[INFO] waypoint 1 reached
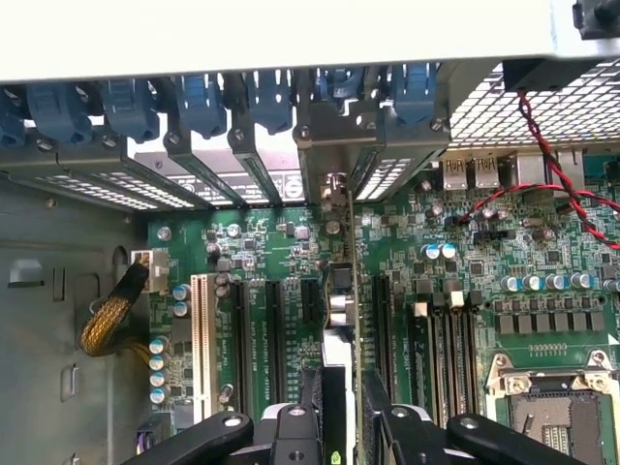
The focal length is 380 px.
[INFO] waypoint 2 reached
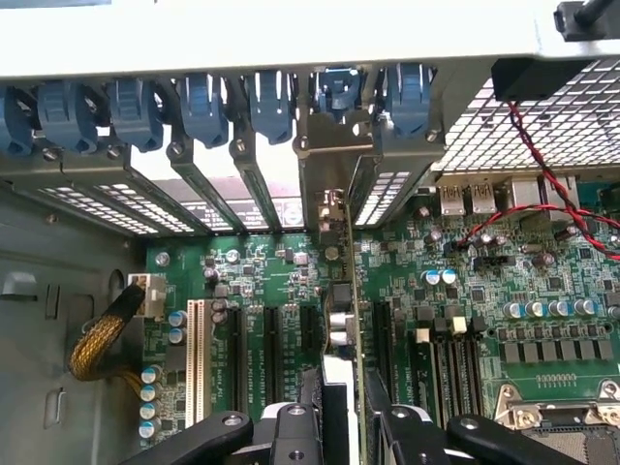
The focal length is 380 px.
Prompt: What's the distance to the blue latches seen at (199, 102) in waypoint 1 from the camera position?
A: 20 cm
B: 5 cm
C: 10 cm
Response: C

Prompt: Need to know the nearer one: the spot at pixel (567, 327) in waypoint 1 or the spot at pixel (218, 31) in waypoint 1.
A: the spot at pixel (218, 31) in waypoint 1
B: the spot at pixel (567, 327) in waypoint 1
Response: A

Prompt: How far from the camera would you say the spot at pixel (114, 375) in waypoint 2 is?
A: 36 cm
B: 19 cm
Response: B

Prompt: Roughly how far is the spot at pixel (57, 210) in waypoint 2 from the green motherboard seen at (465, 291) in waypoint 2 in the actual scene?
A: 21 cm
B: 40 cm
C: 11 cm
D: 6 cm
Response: A

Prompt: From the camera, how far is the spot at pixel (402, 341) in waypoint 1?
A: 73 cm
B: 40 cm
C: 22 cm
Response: C

